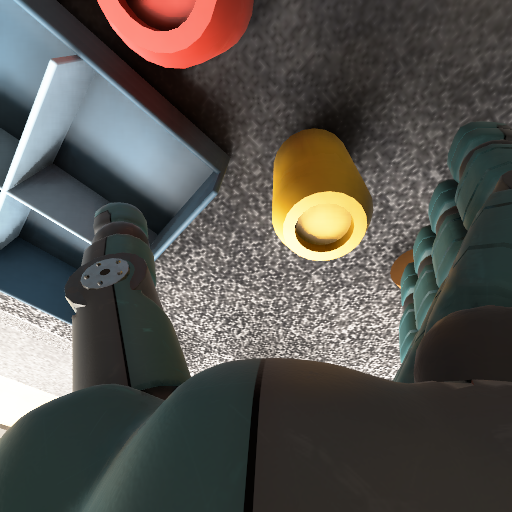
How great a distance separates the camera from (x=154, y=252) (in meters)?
0.207

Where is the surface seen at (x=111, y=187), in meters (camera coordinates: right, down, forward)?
(-0.117, -0.055, 0.233)

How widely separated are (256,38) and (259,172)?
0.273 ft

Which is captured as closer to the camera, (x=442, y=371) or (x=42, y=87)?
(x=442, y=371)

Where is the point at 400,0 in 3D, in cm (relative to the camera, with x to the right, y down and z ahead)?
(7.9, -14.0, 15.8)

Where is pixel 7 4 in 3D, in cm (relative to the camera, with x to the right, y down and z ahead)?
(-14.2, -14.3, 16.5)

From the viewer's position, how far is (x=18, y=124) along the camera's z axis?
206mm

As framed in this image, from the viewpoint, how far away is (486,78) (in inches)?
6.99

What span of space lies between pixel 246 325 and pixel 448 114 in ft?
0.889

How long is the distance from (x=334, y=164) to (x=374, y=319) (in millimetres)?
228

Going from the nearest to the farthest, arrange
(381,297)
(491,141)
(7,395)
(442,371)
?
(442,371) < (491,141) < (381,297) < (7,395)

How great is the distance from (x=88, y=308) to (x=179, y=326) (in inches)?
10.25

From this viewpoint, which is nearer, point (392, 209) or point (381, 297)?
point (392, 209)

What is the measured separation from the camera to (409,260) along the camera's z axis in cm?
25.4

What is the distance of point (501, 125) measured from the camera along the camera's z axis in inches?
4.94

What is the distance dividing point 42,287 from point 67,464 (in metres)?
0.276

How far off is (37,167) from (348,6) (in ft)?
0.732

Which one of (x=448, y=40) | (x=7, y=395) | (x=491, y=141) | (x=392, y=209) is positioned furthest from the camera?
(x=7, y=395)

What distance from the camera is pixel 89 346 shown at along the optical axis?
9.1cm

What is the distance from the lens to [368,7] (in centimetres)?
16.0

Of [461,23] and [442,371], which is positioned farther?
[461,23]

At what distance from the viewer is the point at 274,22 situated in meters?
0.167

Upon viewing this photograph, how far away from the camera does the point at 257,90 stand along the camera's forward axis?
0.189 meters
